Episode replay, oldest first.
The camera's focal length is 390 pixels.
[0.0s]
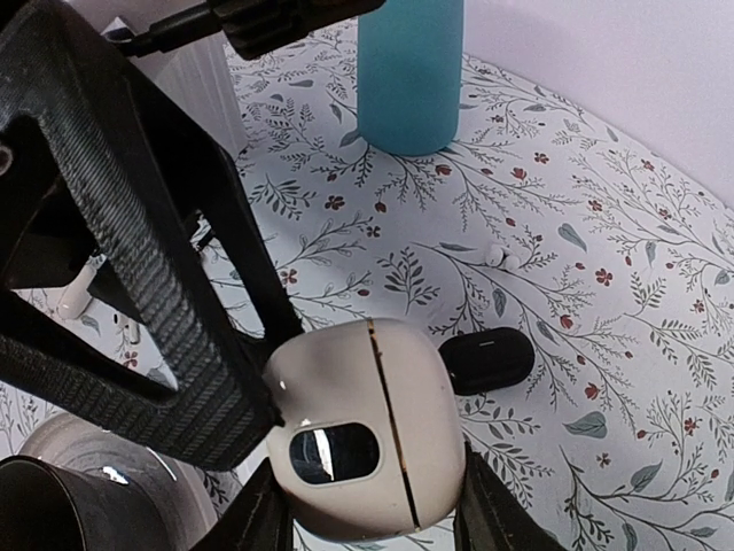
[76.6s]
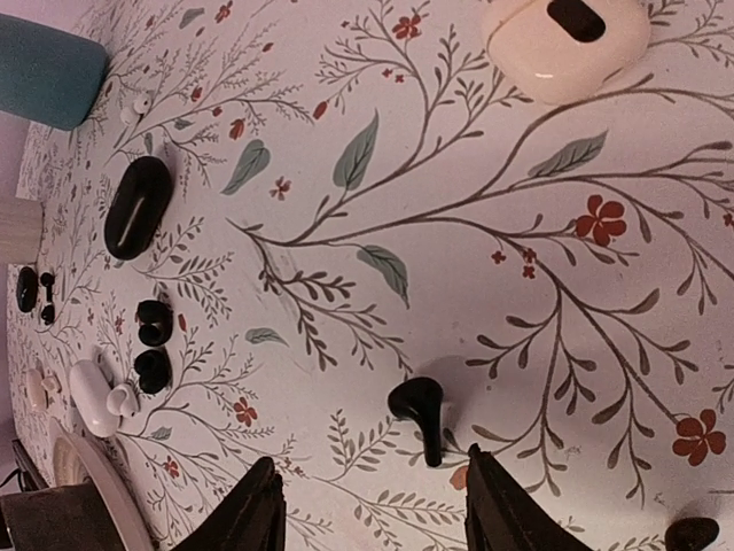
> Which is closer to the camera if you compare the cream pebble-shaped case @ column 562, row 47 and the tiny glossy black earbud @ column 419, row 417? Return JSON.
{"result": "cream pebble-shaped case"}
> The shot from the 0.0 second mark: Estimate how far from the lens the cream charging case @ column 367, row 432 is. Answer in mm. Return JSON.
{"result_mm": 75}
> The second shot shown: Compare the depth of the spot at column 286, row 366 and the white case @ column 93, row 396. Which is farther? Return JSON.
{"result": "white case @ column 93, row 396"}
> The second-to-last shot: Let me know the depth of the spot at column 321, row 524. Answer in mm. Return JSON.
{"result_mm": 74}
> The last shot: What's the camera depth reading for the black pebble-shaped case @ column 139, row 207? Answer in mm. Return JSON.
{"result_mm": 192}
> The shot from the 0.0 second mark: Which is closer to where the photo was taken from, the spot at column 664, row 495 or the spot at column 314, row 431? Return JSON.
{"result": "spot at column 314, row 431"}
